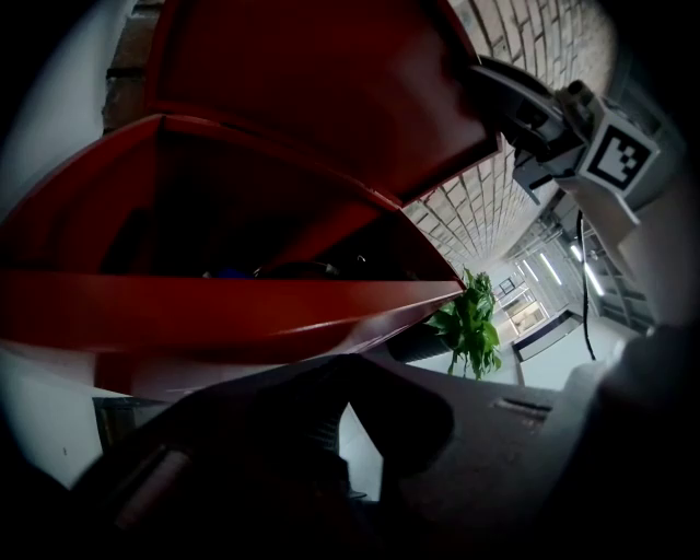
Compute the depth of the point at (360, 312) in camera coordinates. 6.4 cm
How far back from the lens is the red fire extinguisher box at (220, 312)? 3.5 cm
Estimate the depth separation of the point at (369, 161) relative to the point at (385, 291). 9.8 cm
